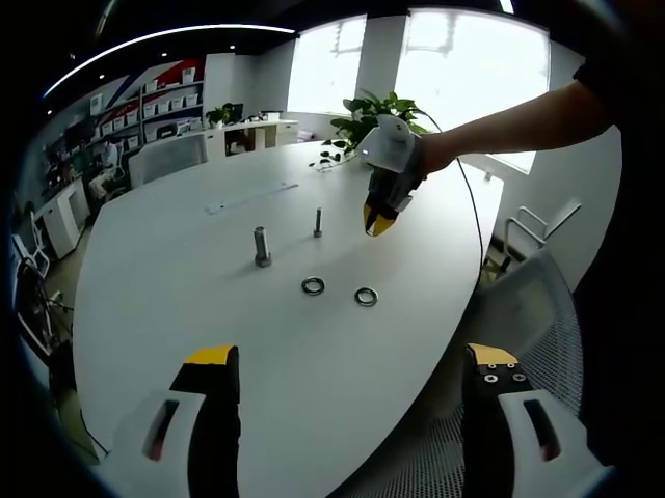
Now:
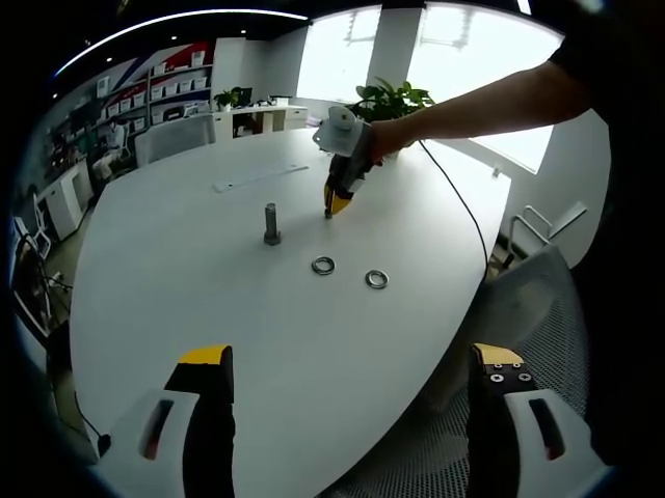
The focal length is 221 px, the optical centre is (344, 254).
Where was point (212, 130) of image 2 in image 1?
[204, 149]
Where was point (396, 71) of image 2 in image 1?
[383, 81]
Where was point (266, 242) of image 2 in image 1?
[257, 264]
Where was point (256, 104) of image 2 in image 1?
[247, 119]
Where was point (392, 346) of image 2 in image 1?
[382, 362]
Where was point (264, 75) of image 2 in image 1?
[254, 90]
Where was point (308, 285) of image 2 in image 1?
[297, 306]
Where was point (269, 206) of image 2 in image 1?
[258, 230]
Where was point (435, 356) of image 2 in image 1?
[427, 370]
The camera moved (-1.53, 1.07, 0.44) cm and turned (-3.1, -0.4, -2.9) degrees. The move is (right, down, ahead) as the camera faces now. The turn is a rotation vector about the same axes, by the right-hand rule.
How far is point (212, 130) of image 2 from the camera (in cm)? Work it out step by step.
Match in image 1: (204, 149)
Lens distortion: too large to triangulate
Depth by eye ≈ 80.9 cm
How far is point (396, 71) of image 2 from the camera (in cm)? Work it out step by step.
Match in image 1: (383, 81)
Lens distortion: too large to triangulate
Depth by eye ≈ 201.9 cm
